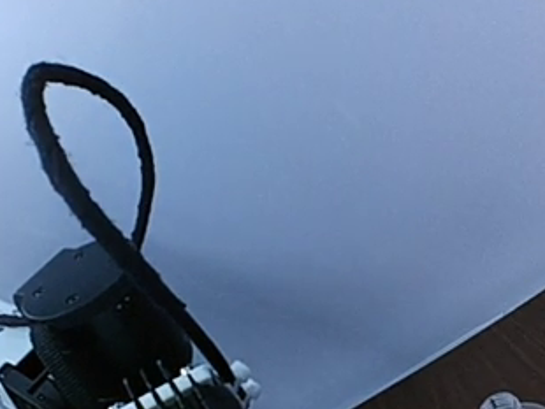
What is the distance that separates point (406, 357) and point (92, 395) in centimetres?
58.9

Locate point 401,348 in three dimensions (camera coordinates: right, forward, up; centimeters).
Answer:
(16.7, 74.2, -18.5)

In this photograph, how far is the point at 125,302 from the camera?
227mm

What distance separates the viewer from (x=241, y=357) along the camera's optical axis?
72.1 centimetres

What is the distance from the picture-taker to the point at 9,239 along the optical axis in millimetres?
655

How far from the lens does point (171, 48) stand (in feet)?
2.068

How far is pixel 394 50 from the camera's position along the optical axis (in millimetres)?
658

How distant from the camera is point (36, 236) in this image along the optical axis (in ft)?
2.159

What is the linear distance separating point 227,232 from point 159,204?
85 mm

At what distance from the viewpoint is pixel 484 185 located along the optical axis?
707mm

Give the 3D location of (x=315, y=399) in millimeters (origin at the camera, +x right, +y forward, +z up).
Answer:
(55, 743, -252)

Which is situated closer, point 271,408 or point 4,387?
point 4,387

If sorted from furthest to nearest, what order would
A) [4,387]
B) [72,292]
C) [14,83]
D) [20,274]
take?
[20,274] → [14,83] → [4,387] → [72,292]

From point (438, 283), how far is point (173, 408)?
0.631m

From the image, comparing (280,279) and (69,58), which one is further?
(280,279)

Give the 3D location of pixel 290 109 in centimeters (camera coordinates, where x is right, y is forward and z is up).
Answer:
(2.0, 66.0, 10.6)

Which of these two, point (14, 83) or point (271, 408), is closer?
point (14, 83)

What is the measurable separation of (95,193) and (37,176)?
0.234 ft

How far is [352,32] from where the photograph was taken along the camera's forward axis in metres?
0.648

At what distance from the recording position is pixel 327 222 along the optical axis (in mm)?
694

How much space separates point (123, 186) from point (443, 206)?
0.378 metres

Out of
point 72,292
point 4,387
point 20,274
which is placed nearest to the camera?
point 72,292

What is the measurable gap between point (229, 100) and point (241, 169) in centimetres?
7.8
